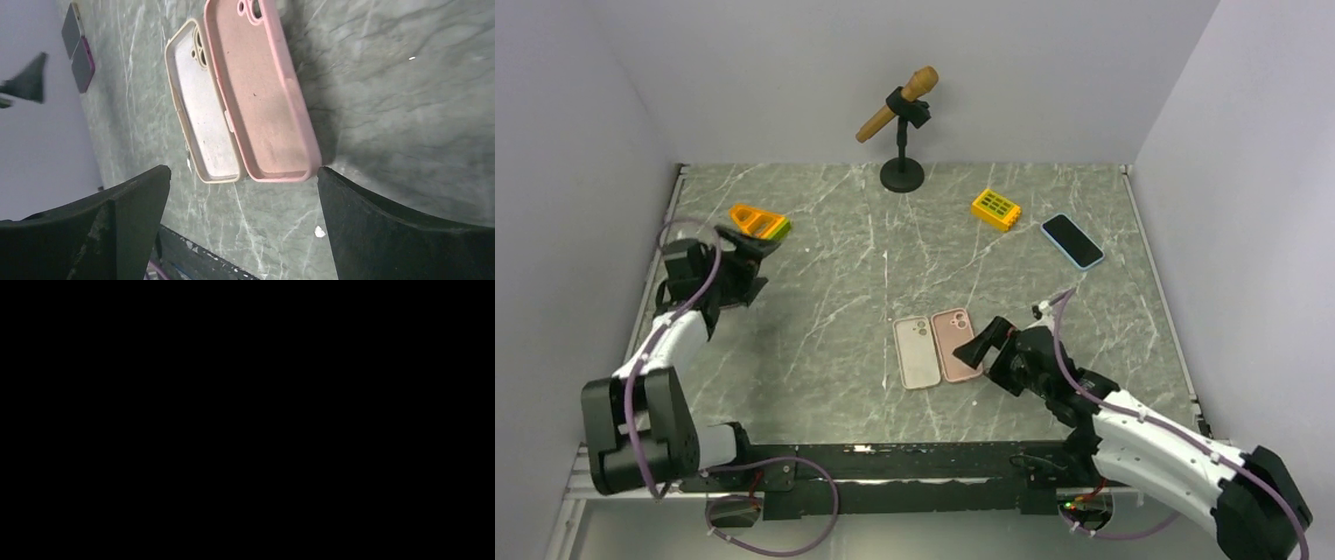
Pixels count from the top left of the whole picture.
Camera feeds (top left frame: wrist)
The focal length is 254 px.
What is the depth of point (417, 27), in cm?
11.8
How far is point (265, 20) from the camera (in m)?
0.151
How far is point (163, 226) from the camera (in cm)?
41.3
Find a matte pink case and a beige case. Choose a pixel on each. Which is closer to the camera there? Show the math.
Matte pink case: at (263, 99), depth ≈ 19.6 cm
Beige case: at (205, 111), depth ≈ 24.9 cm
Compare the depths: 19.6 < 24.9
Answer: matte pink case
